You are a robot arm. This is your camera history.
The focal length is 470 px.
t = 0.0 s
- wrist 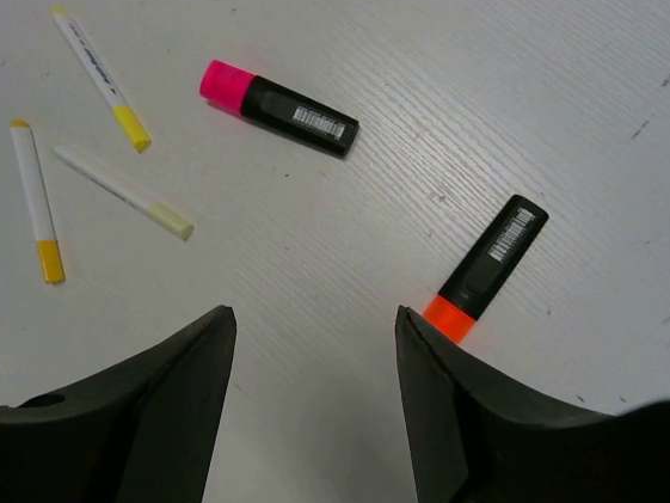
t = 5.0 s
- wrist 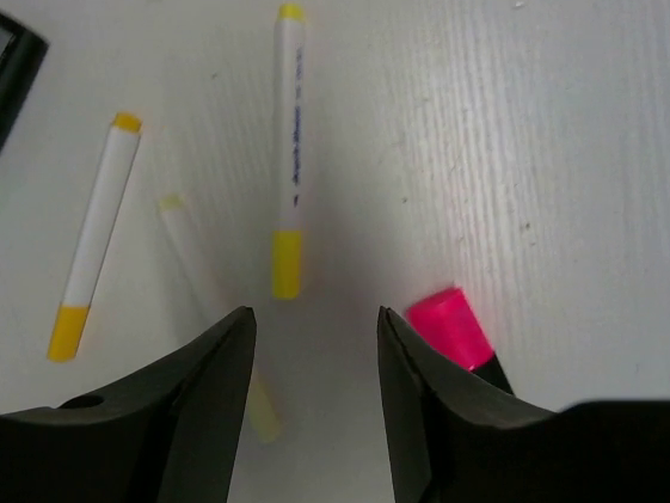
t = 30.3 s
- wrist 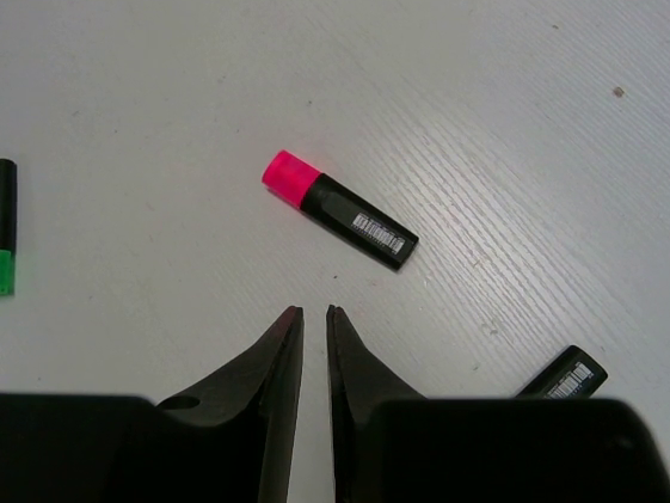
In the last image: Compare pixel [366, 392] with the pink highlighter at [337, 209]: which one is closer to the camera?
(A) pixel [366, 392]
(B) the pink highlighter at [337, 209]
A
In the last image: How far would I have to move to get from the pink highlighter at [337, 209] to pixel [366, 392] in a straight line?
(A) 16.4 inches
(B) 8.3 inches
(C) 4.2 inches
B
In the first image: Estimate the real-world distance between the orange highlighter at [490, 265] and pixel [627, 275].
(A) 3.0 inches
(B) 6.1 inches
A
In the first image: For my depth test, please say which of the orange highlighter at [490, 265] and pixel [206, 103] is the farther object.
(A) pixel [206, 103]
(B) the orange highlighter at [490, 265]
A
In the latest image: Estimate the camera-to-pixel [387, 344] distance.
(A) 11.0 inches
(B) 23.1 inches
A
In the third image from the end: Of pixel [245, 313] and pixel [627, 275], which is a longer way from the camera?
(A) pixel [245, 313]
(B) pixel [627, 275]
A
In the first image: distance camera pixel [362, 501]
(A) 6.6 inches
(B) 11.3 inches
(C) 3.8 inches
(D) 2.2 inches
B
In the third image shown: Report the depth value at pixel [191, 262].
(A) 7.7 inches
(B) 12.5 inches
B
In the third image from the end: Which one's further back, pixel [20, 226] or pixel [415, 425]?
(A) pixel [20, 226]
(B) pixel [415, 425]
A
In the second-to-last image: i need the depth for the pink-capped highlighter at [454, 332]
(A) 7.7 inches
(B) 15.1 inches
A
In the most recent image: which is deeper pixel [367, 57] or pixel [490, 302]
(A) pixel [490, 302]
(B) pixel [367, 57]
B
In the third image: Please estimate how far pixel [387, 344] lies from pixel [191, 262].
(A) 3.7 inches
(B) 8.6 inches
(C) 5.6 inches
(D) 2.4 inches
C
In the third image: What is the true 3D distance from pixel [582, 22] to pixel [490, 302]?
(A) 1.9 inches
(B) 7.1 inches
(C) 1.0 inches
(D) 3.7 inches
B
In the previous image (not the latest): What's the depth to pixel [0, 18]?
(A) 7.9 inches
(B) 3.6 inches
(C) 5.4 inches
A
